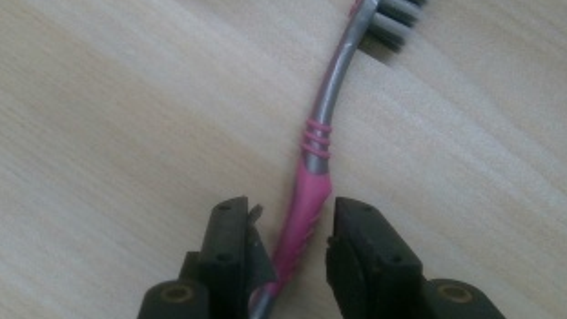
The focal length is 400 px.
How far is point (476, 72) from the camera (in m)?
0.118
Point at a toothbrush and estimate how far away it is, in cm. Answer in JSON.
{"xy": [385, 8], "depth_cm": 11.4}
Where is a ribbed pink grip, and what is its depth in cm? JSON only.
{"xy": [312, 188], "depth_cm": 12.0}
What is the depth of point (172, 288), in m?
0.070
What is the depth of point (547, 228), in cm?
12.0
